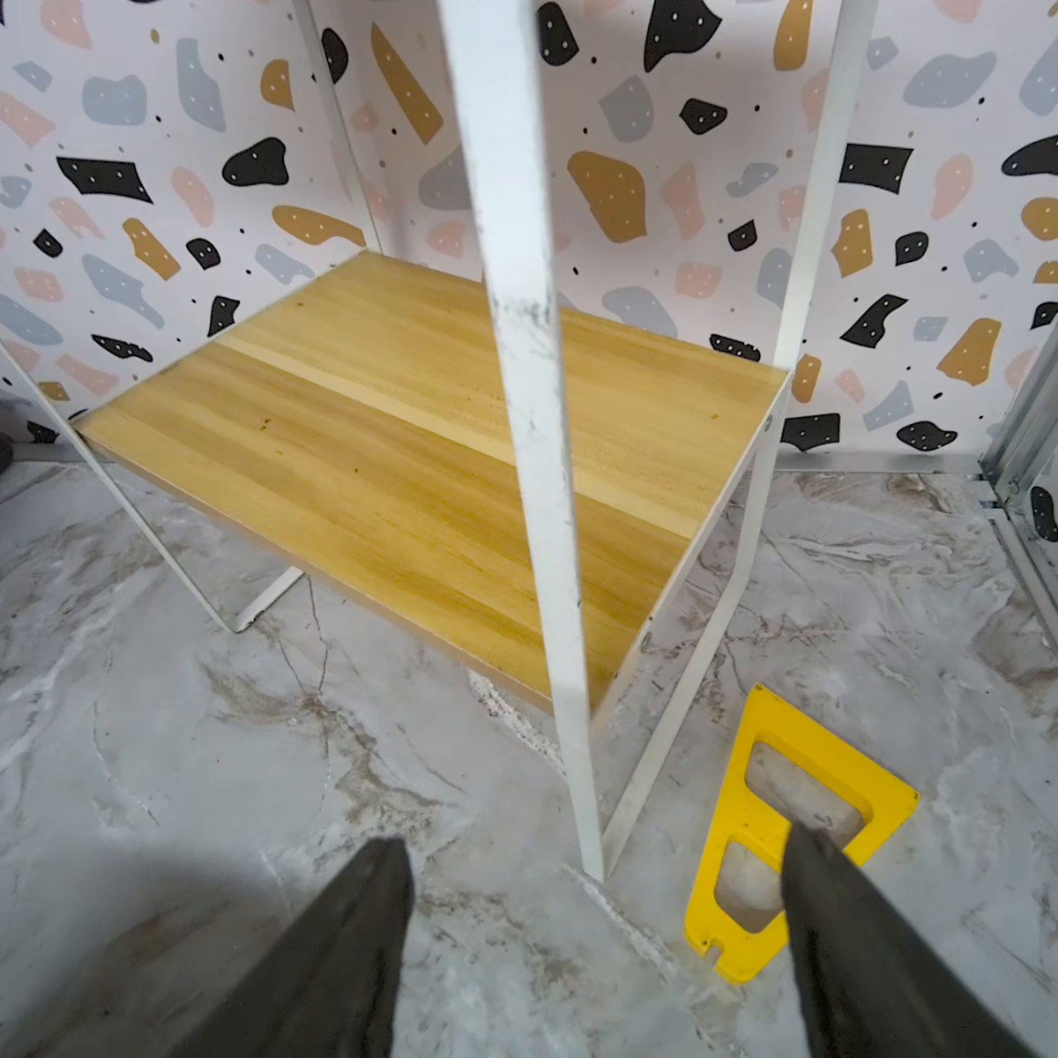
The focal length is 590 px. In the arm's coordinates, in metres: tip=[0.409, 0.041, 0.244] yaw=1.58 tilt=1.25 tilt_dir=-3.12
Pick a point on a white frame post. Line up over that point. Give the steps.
White frame post: pixel (525, 270)
Where the gripper would land: (618, 1050)
Error right in the image ≈ -0.010 m
Error up in the image ≈ 0.051 m
Image right, in the arm's axes = (cos(yaw), sin(yaw)) = (cos(1.58), sin(1.58)) = (-0.009, 1.000)
Image up, in the arm's axes = (-sin(yaw), cos(yaw)) = (-1.000, -0.009)
Move = error right × image right + error up × image up = -0.010 × (-0.009, 1.000) + 0.051 × (-1.000, -0.009) = (-0.051, -0.010) m
Target = tip + move = (0.409, 0.041) + (-0.051, -0.010) = (0.358, 0.031) m
Distance to move = √((-0.051)² + (-0.010)²) = 0.052 m
Lined up already (within 0.02 m)? 0.052 ≥ 0.02, so no
